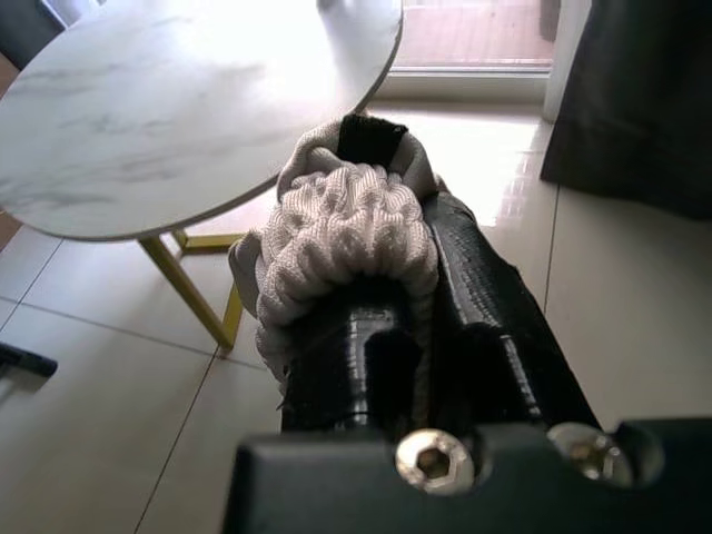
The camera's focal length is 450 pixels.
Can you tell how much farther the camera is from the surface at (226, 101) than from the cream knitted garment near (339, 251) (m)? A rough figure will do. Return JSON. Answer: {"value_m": 0.46}
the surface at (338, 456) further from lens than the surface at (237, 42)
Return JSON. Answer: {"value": false}
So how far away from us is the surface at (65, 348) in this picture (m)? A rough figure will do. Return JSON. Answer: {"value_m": 0.99}
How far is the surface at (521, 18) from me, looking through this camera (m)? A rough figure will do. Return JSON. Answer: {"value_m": 1.17}
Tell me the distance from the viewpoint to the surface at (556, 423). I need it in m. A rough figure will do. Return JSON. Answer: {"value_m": 0.07}
